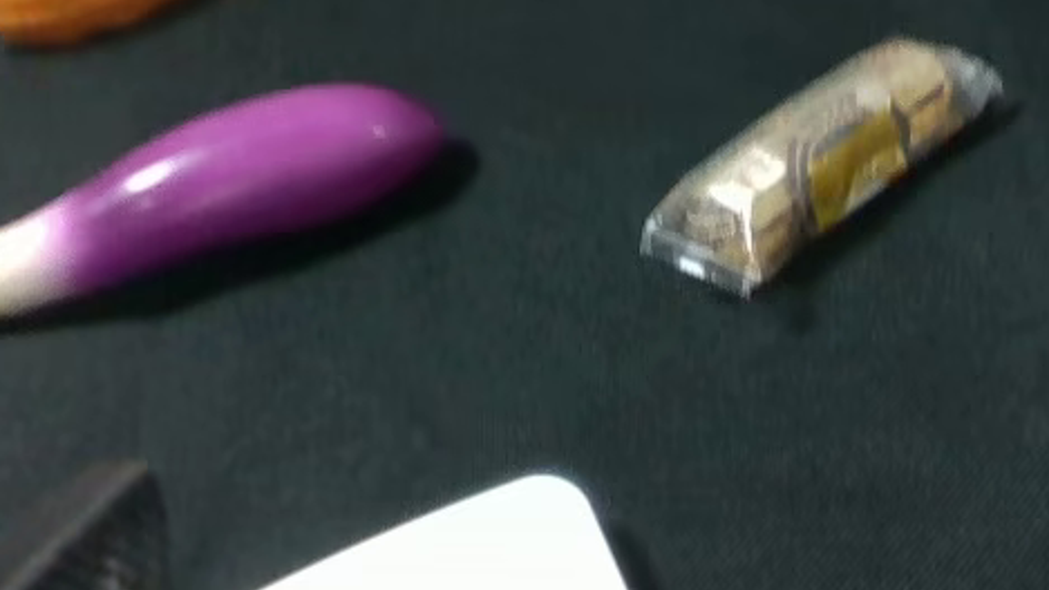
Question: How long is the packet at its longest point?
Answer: 12.6 cm.

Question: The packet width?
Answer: 4.5 cm.

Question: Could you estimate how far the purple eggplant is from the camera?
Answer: 47.8 cm.

